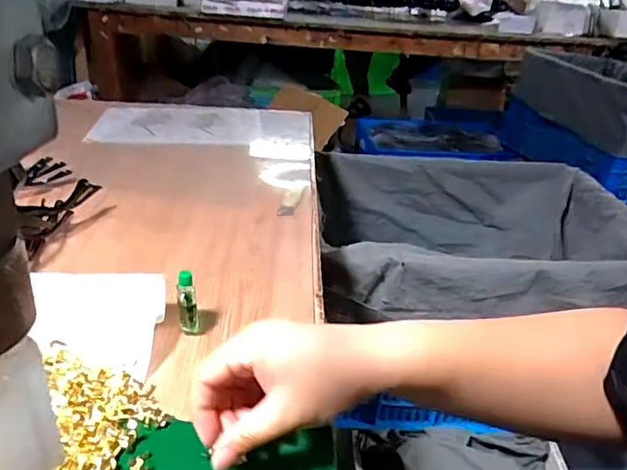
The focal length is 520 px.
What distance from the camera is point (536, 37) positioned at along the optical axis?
101.83 inches

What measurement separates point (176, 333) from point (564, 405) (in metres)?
0.30

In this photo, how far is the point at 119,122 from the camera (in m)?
0.91

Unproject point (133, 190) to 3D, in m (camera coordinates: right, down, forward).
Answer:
(-0.235, -0.058, 0.681)

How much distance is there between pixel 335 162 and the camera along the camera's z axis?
3.953ft

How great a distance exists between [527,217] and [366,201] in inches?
15.27

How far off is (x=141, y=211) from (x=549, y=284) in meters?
0.61

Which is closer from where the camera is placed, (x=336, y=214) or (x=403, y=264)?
(x=403, y=264)

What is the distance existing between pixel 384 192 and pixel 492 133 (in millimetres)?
1245

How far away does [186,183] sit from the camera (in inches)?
27.51

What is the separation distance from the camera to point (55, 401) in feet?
1.15

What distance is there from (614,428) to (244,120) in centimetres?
82.1

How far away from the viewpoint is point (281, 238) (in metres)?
0.60

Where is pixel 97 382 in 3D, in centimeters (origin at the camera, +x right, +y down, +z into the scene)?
(-15.2, 10.4, 36.9)

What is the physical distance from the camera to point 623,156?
1.67 metres

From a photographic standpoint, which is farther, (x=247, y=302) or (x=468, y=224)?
(x=468, y=224)

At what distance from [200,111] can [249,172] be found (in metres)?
0.31

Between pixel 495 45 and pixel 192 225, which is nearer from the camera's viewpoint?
pixel 192 225

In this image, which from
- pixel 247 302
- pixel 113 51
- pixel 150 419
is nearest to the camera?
pixel 150 419

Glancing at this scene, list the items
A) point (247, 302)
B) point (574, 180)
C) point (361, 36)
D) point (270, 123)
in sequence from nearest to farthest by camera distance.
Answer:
point (247, 302) → point (270, 123) → point (574, 180) → point (361, 36)

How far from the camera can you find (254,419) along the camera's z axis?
11.81 inches

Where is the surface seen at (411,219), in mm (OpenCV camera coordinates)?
(237, -37, 1267)

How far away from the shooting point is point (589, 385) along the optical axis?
1.016 feet
